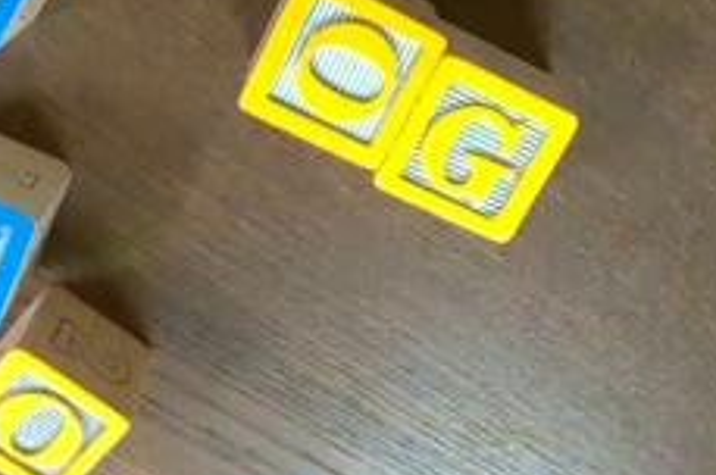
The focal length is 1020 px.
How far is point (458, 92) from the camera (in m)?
0.195
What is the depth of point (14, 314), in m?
0.243
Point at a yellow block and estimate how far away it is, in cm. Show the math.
Location: (486, 139)
Opposite edges: (443, 217), (510, 83)
Apparent size = √((510 - 443)² + (217 - 83)²) = 150 px
True size ≈ 3.0 cm
Depth = focal length × true size / apparent size = 1020 × 3.0 / 150 = 20.4 cm
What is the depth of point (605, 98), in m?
0.228
